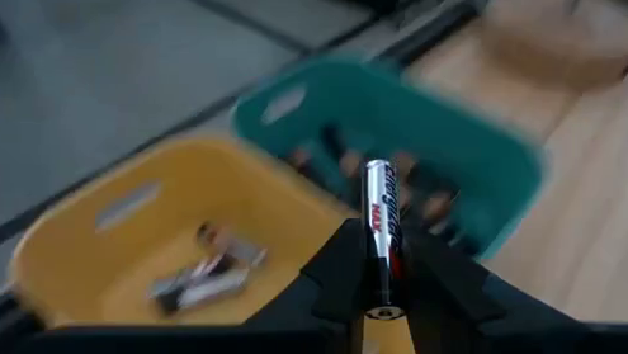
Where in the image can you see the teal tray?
(466, 144)

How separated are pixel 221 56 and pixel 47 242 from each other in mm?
1879

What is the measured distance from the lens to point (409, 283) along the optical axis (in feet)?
0.298

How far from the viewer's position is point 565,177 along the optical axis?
10.43 inches

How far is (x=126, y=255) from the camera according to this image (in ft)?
0.704

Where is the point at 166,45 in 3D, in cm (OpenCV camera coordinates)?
(-70.8, -64.0, 201.6)

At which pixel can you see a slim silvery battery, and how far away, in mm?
[379, 201], 108 mm

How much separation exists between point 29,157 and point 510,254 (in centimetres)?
171.5

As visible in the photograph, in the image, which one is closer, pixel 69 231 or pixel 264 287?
pixel 69 231

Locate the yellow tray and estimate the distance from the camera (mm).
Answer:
(149, 245), 223 mm

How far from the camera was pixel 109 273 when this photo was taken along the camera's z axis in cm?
21.0

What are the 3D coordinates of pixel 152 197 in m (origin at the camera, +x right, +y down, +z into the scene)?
(-0.081, 0.010, 0.214)

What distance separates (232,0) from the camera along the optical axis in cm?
232.8

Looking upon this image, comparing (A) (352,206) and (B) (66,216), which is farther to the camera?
(A) (352,206)

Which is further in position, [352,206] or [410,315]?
[352,206]

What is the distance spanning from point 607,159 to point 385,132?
0.161 m

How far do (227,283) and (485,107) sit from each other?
23.6 cm

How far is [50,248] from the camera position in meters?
0.180

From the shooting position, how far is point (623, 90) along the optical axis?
32.8 centimetres

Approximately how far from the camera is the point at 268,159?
259mm
